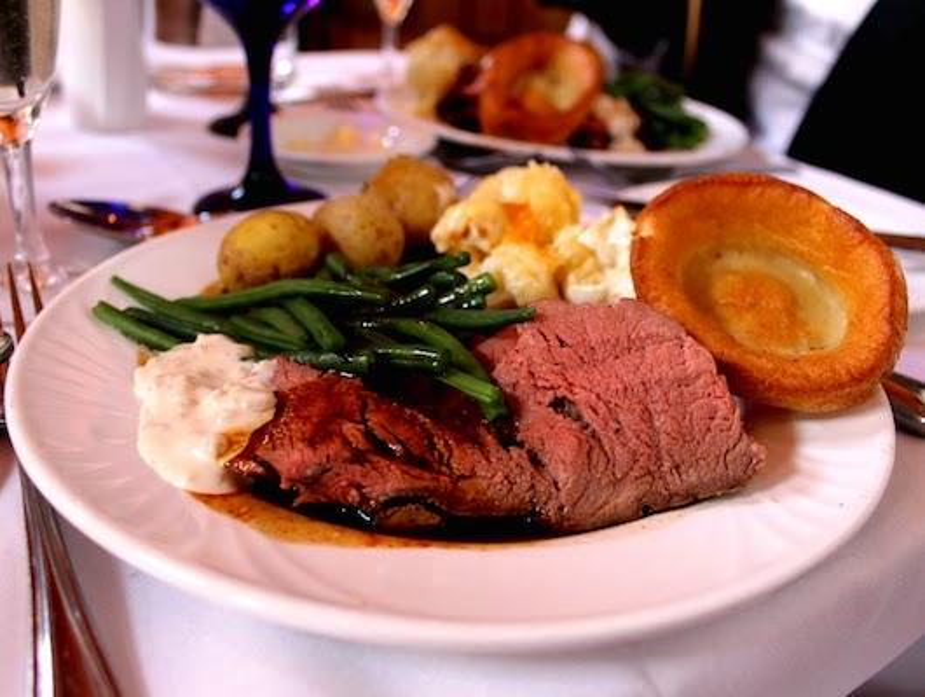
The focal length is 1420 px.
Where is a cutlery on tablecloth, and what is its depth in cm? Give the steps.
Position in the image: (124, 217)
Edge pixels: (49, 208), (208, 219)
Size in pixels = √((208 - 49)² + (219 - 208)²) = 159 px
Real size ≈ 7.4 cm
Distance = focal length · real size / size in pixels = 1420 · 7.4 / 159 = 66.1 cm
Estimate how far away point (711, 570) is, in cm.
42.1
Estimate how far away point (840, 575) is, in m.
0.45
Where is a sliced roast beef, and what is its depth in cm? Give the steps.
Position in the image: (538, 458)
Edge pixels: (229, 463), (737, 411)
Size in pixels = √((737 - 229)² + (463 - 411)²) = 511 px
Real size ≈ 16.7 cm
Distance = focal length · real size / size in pixels = 1420 · 16.7 / 511 = 46.4 cm
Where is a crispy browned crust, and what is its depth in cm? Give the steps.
Position in the image: (774, 289)
Edge pixels: (648, 205), (892, 365)
Size in pixels = √((892 - 648)² + (365 - 205)²) = 292 px
Real size ≈ 11.1 cm
Distance = focal length · real size / size in pixels = 1420 · 11.1 / 292 = 54.0 cm
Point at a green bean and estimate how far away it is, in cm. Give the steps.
Position in the image: (281, 294)
Edge pixels: (175, 301), (379, 292)
Size in pixels = √((379 - 175)² + (301 - 292)²) = 204 px
Real size ≈ 7.8 cm
Distance = focal length · real size / size in pixels = 1420 · 7.8 / 204 = 54.3 cm
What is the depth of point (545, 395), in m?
0.48
